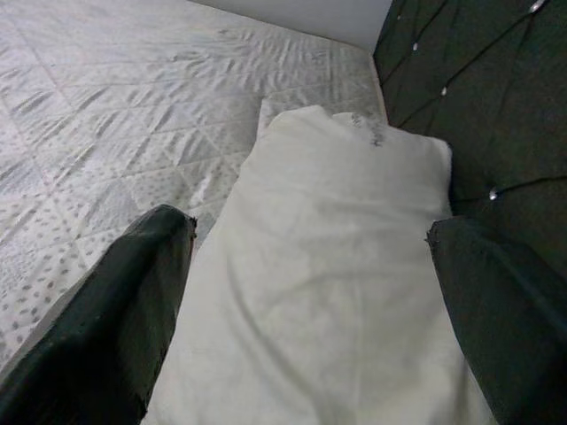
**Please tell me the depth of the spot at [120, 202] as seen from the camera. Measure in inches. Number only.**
21.3

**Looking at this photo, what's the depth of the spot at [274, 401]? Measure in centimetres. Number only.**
25.7

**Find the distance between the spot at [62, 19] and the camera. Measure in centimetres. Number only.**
90.6

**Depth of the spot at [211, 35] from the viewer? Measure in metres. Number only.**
1.036

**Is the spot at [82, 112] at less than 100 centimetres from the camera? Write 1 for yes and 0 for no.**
1

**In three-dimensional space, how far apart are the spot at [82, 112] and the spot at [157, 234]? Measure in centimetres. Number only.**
70.7

